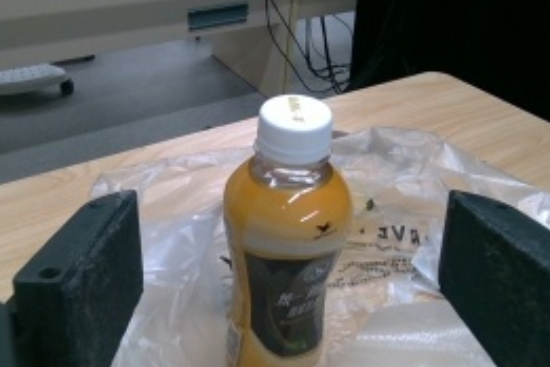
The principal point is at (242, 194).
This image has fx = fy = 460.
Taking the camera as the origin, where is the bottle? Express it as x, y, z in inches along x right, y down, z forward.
(0.7, 0.0, 7.4)
